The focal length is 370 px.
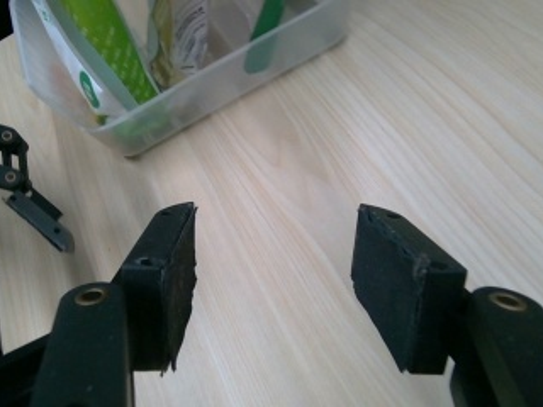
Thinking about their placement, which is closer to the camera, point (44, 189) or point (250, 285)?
point (250, 285)

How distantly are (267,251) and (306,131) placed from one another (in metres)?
0.095

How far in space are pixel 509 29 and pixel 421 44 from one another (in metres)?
0.058

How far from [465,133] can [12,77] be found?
436mm

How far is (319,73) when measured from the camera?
296 mm

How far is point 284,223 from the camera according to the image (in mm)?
247

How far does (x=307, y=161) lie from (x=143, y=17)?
0.216 metres

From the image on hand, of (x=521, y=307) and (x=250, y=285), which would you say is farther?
(x=250, y=285)

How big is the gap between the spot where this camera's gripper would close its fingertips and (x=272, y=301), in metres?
0.126

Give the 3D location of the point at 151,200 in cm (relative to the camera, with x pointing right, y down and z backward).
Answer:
(-9.1, -0.2, -27.5)

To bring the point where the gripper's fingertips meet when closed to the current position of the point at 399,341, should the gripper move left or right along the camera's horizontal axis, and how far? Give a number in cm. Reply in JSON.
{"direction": "right", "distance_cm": 2.8}

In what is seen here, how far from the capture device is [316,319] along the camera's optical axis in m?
0.218

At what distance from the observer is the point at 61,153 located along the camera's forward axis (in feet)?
1.031

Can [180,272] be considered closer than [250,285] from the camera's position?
Yes

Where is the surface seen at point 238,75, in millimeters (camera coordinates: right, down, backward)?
(-25, -95, -272)

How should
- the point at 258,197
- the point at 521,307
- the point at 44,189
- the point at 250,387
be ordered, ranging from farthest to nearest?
the point at 44,189 → the point at 258,197 → the point at 250,387 → the point at 521,307

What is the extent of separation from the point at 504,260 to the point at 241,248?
0.151 m

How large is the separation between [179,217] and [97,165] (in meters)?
0.247

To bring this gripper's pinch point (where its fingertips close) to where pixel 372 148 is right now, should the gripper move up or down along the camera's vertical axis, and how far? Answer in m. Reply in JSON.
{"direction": "up", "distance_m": 0.044}

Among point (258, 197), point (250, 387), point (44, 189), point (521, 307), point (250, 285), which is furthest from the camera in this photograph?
point (44, 189)

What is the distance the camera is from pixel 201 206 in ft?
0.871

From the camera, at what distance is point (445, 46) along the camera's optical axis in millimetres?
283

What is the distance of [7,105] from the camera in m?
0.358

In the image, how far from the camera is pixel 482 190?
0.762 ft

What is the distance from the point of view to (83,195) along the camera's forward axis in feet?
0.950

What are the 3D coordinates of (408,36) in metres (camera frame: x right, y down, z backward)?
(0.105, -0.129, -0.295)

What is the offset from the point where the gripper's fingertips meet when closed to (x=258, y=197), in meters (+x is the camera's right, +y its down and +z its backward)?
(-0.008, -0.011, -0.147)
